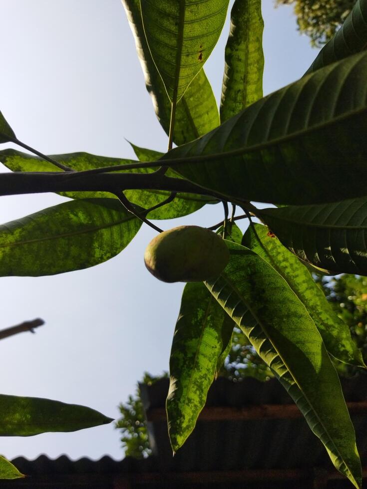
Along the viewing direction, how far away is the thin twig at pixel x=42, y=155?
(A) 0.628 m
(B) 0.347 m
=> (A)
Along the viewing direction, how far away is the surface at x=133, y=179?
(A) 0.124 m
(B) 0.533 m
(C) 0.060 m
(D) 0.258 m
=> (B)
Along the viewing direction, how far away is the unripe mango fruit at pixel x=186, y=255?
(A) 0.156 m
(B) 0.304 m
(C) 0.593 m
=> (C)
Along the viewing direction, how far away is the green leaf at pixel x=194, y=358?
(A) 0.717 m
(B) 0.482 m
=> (A)
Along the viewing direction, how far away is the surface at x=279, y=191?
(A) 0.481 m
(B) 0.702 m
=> (A)
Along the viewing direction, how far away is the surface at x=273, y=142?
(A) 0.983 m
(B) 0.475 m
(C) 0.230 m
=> (B)
